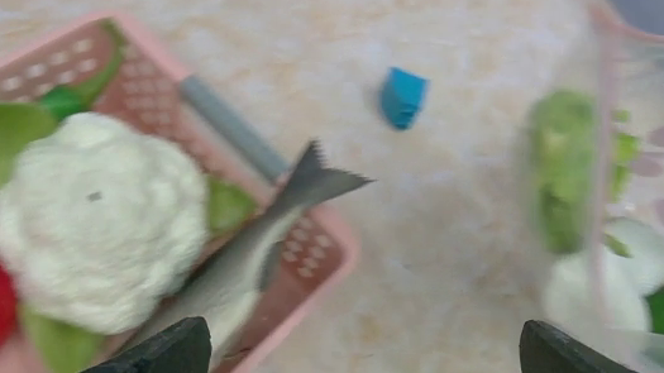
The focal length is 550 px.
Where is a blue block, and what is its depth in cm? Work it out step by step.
Location: (402, 96)
Opposite edges: (389, 125), (411, 74)
Apparent span = sqrt((411 - 389)^2 + (125 - 74)^2) = 56 px
Real span: about 4.2 cm
Distance = focal length * real span / apparent span = 550 * 4.2 / 56 = 41.2 cm
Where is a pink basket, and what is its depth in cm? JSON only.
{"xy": [321, 258], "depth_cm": 32.6}
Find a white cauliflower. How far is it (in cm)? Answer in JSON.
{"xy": [96, 220], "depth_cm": 26.5}
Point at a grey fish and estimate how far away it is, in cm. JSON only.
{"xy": [245, 258], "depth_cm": 28.5}
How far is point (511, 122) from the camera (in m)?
0.480
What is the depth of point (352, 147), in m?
0.425
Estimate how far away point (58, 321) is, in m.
0.288
